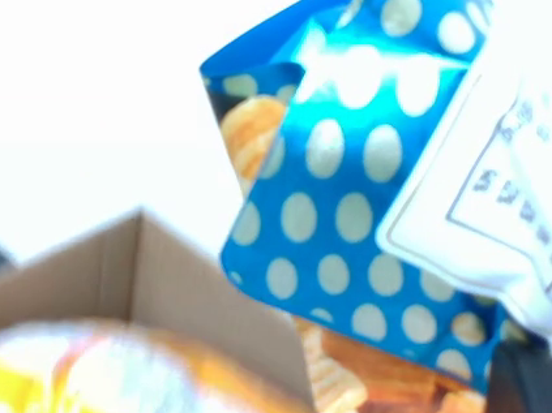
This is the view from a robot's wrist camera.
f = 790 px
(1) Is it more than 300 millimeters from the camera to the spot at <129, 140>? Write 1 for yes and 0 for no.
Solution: 1
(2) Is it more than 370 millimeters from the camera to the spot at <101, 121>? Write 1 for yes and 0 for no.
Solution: 1
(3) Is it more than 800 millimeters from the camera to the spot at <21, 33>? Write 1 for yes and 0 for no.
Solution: 0
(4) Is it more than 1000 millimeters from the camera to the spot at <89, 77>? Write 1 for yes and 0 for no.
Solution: 0
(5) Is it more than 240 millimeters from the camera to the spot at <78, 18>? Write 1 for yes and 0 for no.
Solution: 1
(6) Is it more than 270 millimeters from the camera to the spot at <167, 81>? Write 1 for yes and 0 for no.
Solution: 1
